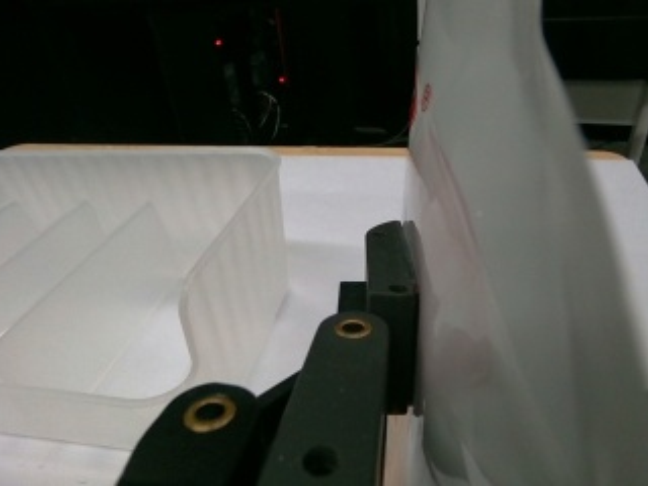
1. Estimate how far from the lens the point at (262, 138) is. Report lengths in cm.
approximately 192 centimetres
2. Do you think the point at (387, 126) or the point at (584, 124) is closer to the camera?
the point at (584, 124)
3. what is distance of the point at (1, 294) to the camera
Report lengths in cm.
approximately 24 centimetres
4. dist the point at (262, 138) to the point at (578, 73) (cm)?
approximately 123 centimetres
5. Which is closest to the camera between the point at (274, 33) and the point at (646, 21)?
the point at (646, 21)
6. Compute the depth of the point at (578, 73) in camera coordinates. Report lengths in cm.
approximately 136 centimetres
